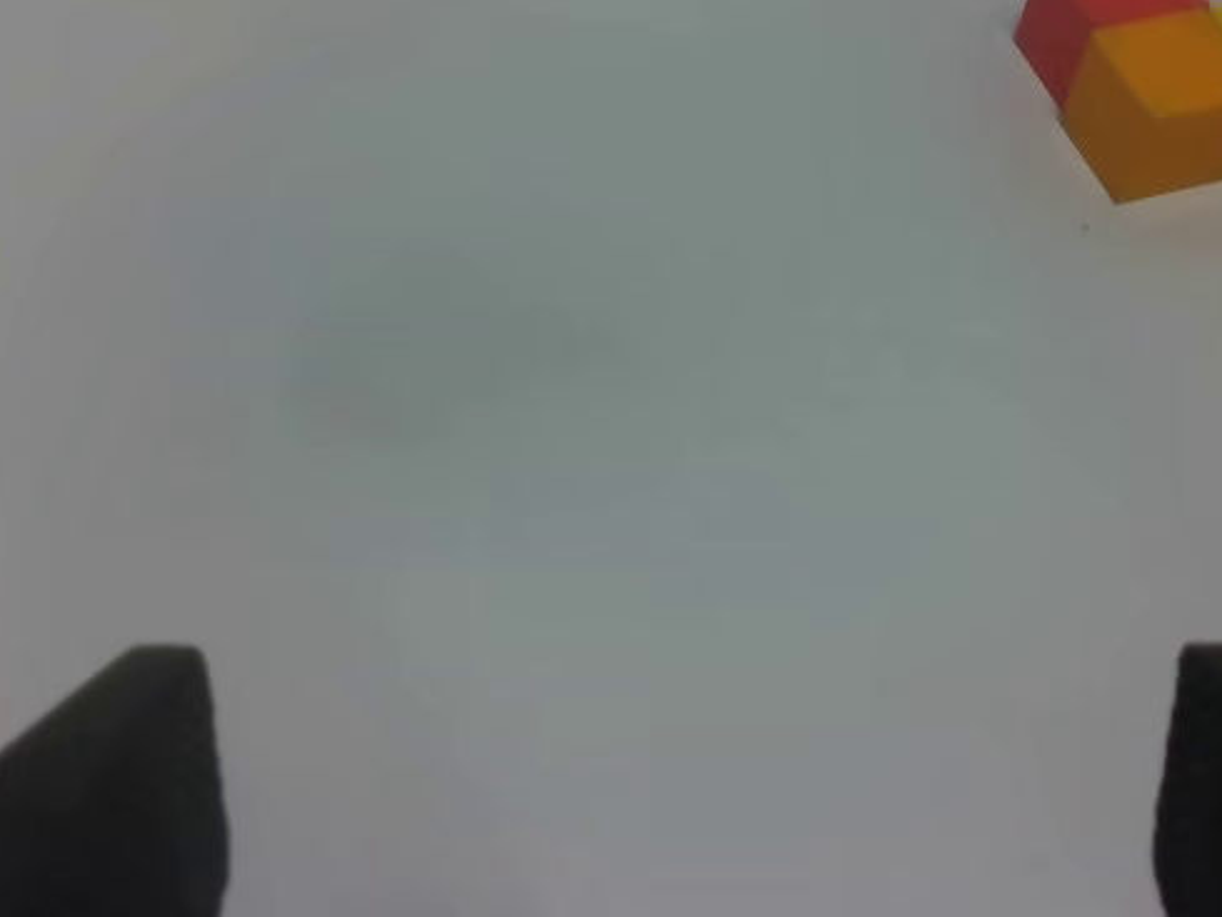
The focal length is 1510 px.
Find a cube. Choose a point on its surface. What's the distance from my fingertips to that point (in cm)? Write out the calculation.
Where the fingertips would meet: at (705, 696), depth ≈ 12.4 cm
Cube: at (1163, 106), depth ≈ 44.3 cm
Forward = object depth - fingertip depth = 44.3 - 12.4 = 31.9 cm
Right of the fingertips ≈ 14.2 cm
Down from the fingertips ≈ -9.4 cm
Distance = √(forward² + right² + down²) = √(31.9² + 14.2² + (-9.4)²) = 36.2 cm
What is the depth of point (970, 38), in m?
0.516
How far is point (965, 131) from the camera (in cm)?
48.9
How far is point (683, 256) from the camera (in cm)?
45.3
